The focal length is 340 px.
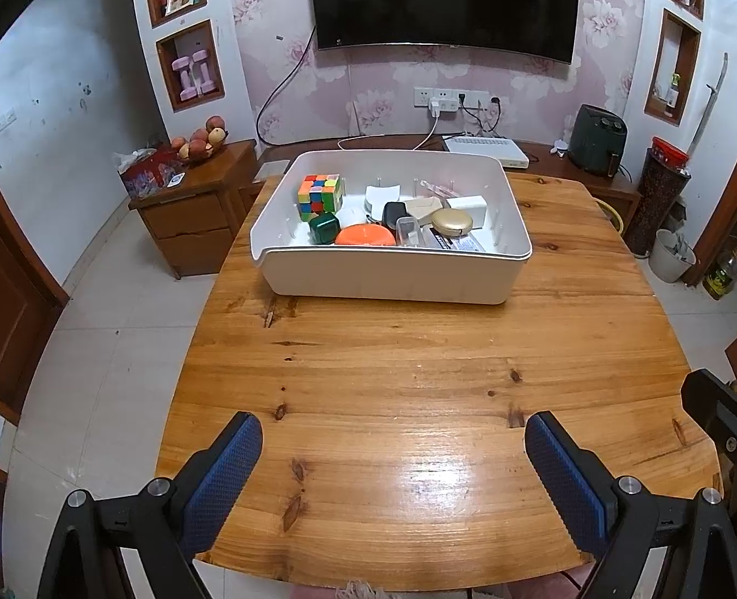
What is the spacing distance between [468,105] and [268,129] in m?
0.923

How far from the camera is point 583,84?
42.63 inches

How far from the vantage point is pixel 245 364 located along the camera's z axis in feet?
1.147

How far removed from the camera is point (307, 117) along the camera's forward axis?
1.364 meters

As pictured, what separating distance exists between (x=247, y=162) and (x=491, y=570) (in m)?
1.451

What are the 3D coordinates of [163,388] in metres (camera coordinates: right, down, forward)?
(-0.783, 0.322, 1.068)

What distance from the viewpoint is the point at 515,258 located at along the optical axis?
0.309 m

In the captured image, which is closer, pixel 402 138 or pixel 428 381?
pixel 428 381

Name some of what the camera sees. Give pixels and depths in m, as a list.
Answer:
- green cube (324, 228): 0.444 m
- orange disc (364, 235): 0.407 m
- wooden table (417, 371): 0.330 m
- gold round case (451, 222): 0.407 m
- white plastic bin (390, 279): 0.358 m
- colourful puzzle cube (320, 193): 0.465 m

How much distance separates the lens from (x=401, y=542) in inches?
8.78

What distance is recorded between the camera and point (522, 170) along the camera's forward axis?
116.6cm

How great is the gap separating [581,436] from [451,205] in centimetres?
33.1

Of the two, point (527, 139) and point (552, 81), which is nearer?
point (552, 81)

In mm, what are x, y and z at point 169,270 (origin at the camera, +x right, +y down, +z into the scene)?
(-1024, -162, 1505)

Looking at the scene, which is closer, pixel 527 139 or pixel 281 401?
pixel 281 401

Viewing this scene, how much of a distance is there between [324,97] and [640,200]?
153.8 centimetres

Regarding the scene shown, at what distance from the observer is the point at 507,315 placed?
0.368 m

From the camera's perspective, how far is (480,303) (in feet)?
1.226
